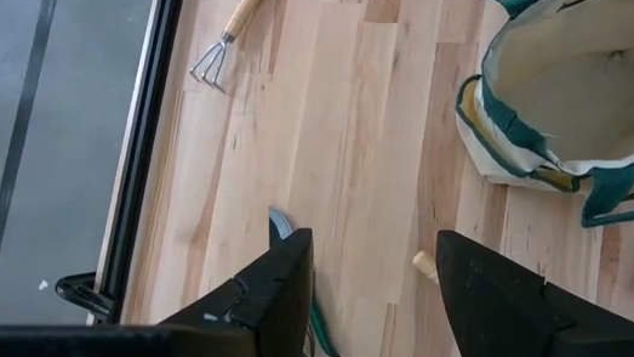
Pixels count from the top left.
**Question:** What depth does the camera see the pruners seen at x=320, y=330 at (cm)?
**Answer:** 39.9

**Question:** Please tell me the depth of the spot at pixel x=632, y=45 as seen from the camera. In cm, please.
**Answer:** 33.4

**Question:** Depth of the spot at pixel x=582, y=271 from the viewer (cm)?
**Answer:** 34.9

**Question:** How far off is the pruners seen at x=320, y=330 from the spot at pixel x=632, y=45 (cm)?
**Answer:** 39.7

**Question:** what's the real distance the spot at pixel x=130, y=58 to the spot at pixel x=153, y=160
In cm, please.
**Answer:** 135.2

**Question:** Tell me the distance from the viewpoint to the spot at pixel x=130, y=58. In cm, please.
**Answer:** 163.5

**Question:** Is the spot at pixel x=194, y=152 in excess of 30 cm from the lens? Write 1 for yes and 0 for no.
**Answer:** 1

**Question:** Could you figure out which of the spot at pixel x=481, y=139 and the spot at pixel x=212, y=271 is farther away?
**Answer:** spot at pixel x=212, y=271

